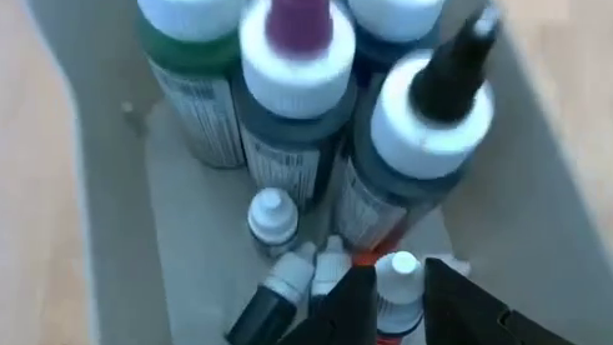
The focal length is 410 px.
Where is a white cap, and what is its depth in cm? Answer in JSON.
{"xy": [425, 148], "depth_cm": 9.2}
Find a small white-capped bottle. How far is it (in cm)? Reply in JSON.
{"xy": [272, 218], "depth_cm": 13.5}
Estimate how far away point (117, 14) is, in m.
0.136
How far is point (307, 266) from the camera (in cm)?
15.7
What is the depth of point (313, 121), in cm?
10.9
